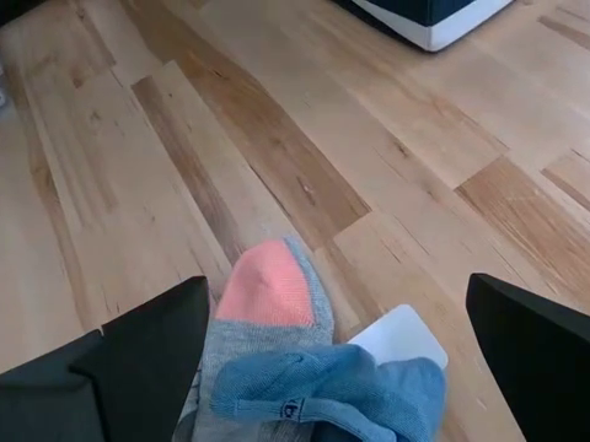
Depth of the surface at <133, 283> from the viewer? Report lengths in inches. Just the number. 10.2
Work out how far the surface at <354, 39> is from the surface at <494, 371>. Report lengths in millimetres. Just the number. 285
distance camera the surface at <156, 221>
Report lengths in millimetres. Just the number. 278
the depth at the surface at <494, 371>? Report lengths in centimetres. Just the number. 9.3
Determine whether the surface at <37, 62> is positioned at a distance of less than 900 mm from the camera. Yes.
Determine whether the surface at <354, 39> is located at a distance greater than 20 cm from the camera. Yes.
